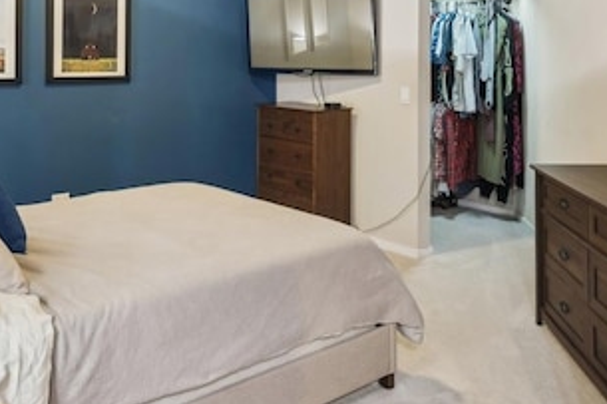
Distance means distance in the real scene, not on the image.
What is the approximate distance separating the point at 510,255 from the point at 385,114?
1349 mm

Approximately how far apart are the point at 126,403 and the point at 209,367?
0.27m

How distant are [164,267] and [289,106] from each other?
2.99 meters

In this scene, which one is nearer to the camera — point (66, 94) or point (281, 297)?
point (281, 297)

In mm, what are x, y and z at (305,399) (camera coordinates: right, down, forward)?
(9, 701, 2398)

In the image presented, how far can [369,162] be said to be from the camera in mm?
4793

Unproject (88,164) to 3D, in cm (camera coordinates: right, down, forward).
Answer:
(-149, -27, 440)

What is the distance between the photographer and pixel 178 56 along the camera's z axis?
15.4 feet

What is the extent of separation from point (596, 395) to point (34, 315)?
2.20m

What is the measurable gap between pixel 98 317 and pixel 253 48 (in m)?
3.55

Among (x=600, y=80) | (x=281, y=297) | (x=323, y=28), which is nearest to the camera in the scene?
(x=281, y=297)

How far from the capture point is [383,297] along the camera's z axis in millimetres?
2577

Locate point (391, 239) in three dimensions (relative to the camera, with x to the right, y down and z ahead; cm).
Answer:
(65, 26, 472)

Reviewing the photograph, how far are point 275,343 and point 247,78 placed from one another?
3297 mm

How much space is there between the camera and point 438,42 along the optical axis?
5.33m

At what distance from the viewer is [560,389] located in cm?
275

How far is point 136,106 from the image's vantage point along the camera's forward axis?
4.56 meters

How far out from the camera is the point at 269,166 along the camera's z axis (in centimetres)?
510

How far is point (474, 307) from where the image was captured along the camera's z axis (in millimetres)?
3634

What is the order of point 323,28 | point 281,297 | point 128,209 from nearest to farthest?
point 281,297, point 128,209, point 323,28

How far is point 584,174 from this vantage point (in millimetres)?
3060

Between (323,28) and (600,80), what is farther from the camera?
(323,28)

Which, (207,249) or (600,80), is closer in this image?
(207,249)
